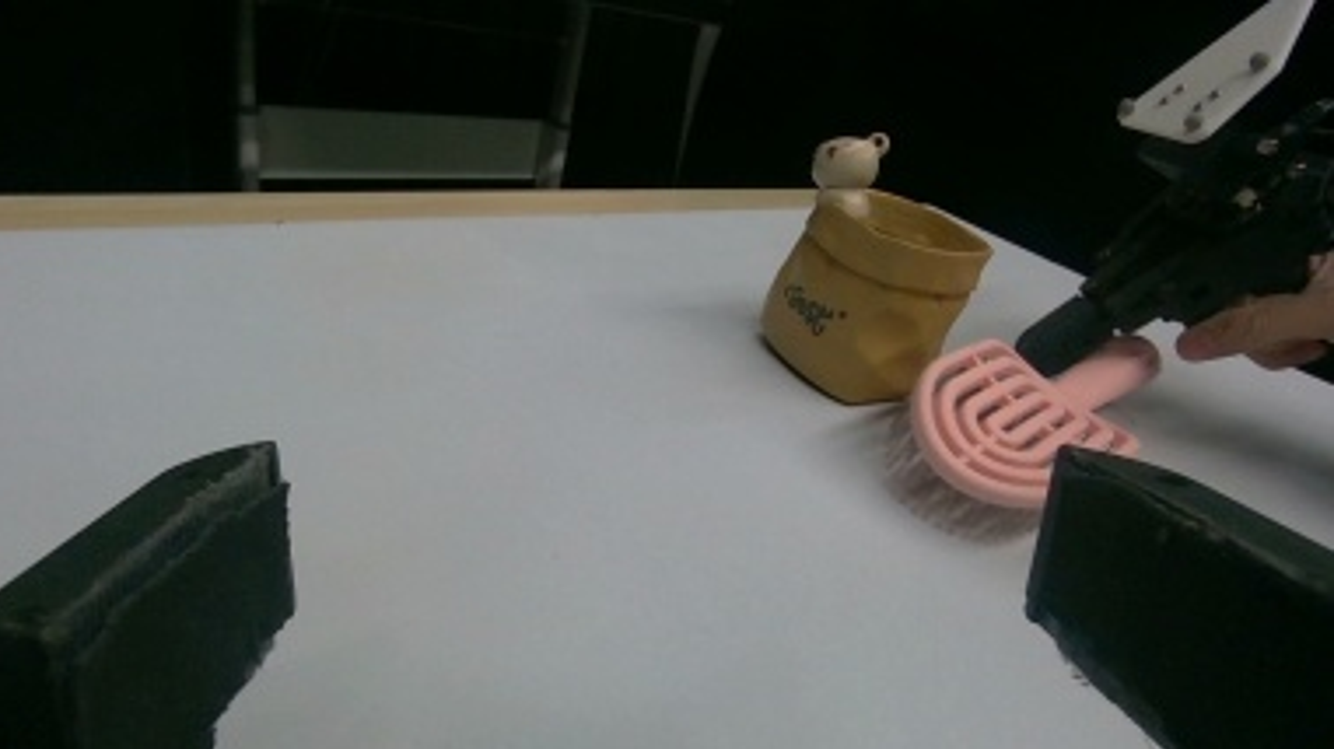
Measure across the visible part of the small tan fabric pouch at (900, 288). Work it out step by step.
True size: about 7.5 cm
Endpoints: (801, 239), (957, 317)
Size in pixels = sqrt((957 - 801)^2 + (317 - 239)^2) = 174 px
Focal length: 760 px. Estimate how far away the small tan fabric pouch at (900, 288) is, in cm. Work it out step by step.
Distance from the camera = focal length * true size / size in pixels = 760 * 7.5 / 174 = 32.8 cm
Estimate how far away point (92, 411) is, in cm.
23.6
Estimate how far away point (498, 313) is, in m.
0.348
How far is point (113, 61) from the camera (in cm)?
111.9
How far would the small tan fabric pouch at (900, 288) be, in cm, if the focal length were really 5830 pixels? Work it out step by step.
Distance from the camera = focal length * true size / size in pixels = 5830 * 7.5 / 174 = 251.3 cm
